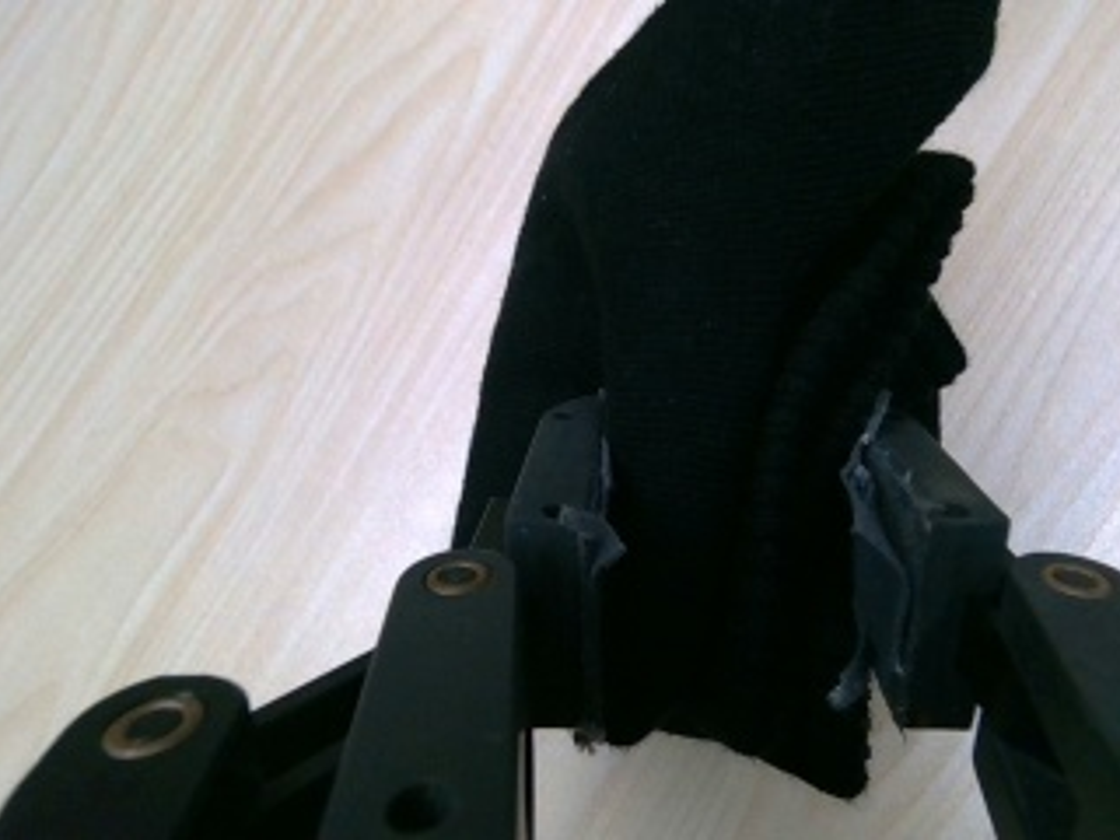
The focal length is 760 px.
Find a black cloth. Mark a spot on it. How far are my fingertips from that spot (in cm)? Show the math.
Where the fingertips would meet: pixel (719, 470), depth ≈ 11.4 cm
Black cloth: pixel (743, 218), depth ≈ 8.4 cm
Ahead = object depth − fingertip depth = 8.4 − 11.4 = -3.0 cm
Right of the fingertips ≈ 0.0 cm
Down from the fingertips ≈ -3.0 cm
Total distance = √(ahead² + right² + down²) = √((-3.0)² + 0.0² + (-3.0)²) = 4.2 cm
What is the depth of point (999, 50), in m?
0.168
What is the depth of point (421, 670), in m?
0.060
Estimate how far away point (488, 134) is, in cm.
19.7
